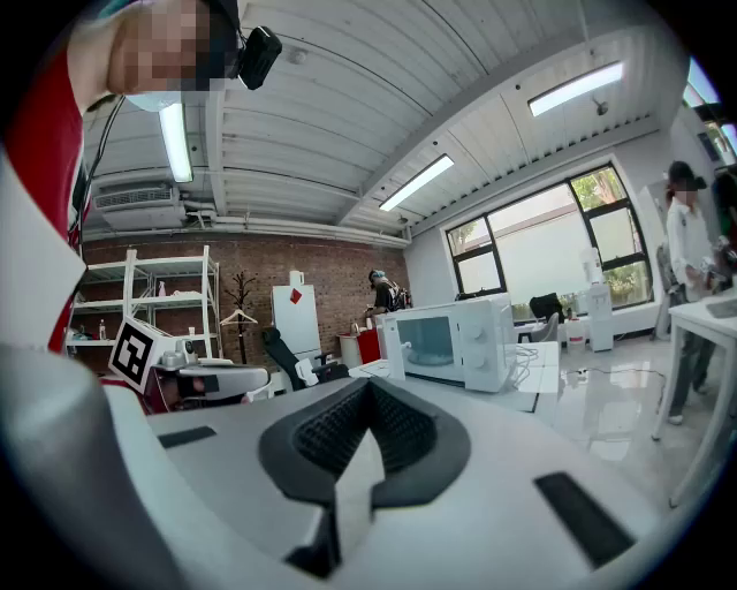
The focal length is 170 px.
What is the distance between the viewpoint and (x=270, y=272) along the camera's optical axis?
7.980 feet

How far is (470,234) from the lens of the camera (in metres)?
3.04

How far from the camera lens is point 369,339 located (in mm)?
2195

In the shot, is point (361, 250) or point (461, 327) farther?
point (361, 250)

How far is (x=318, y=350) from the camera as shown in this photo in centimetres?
209.0

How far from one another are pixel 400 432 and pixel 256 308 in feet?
8.93

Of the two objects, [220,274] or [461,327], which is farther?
[220,274]

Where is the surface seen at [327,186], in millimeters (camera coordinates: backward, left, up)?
(-2170, 583, 1486)

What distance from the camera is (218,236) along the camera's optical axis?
205.7cm

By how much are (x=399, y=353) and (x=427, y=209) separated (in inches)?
133.93

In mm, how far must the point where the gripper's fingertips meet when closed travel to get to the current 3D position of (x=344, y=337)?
2592

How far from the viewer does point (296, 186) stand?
2.06 m

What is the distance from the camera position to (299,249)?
276.6 centimetres

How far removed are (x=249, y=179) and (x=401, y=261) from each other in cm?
330.6

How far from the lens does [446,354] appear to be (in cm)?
49.9

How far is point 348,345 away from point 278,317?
1102 millimetres

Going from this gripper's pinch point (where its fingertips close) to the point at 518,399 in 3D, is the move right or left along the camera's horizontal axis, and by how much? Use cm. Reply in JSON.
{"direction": "right", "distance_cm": 35.5}

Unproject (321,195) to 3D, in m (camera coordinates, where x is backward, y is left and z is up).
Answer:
(-2.357, 0.712, 1.457)

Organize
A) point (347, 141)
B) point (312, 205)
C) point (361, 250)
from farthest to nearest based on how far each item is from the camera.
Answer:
point (361, 250) → point (312, 205) → point (347, 141)

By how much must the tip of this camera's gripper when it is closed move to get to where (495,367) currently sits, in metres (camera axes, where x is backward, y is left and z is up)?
(-0.240, -0.310, -0.125)

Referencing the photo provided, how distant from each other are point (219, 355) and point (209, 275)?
3.539ft

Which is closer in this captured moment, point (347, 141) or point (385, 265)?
point (347, 141)

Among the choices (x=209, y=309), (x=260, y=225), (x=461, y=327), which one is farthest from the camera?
(x=260, y=225)

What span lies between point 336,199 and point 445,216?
2.07 metres

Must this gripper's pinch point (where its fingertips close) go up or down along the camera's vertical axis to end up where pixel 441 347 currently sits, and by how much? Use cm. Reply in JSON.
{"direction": "down", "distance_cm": 11.9}

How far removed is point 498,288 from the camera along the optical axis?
105.32 inches

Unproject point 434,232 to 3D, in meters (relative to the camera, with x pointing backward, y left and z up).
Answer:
(-3.414, -1.364, 1.270)
